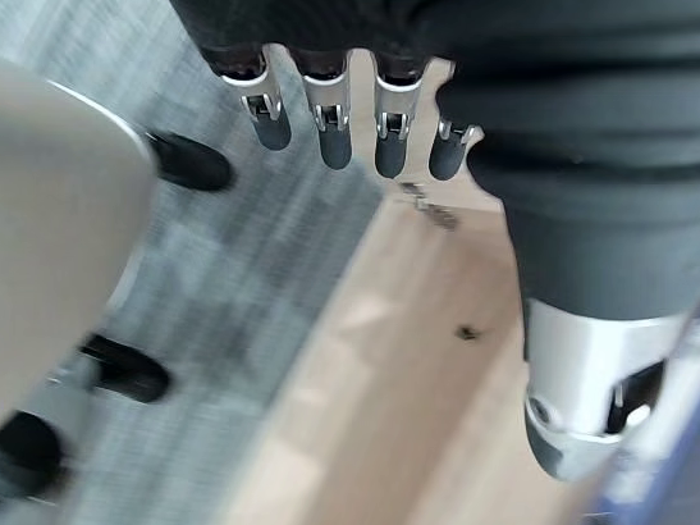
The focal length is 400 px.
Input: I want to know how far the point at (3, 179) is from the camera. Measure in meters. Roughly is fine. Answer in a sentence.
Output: Its depth is about 0.15 meters.
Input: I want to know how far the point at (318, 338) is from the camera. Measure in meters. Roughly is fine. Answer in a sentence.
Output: Its depth is about 0.64 meters.
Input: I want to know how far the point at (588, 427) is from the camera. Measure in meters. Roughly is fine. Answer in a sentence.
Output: Its depth is about 0.07 meters.
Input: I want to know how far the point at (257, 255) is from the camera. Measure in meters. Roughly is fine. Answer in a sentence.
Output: Its depth is about 0.66 meters.
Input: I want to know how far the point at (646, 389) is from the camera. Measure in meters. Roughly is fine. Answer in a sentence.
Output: Its depth is about 0.06 meters.
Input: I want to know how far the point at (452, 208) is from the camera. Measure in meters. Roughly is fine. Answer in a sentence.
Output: Its depth is about 0.52 meters.
